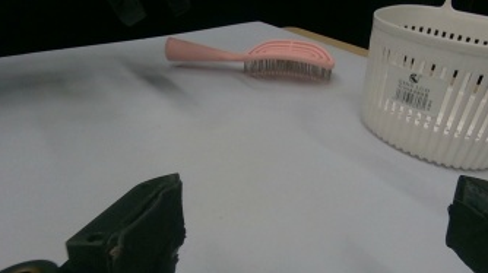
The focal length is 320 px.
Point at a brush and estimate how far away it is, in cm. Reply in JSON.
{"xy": [266, 56], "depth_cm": 40.7}
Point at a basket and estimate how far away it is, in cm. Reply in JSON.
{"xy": [478, 86], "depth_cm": 22.2}
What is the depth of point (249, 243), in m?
0.199
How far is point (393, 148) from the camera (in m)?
0.292
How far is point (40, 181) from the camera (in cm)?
24.1
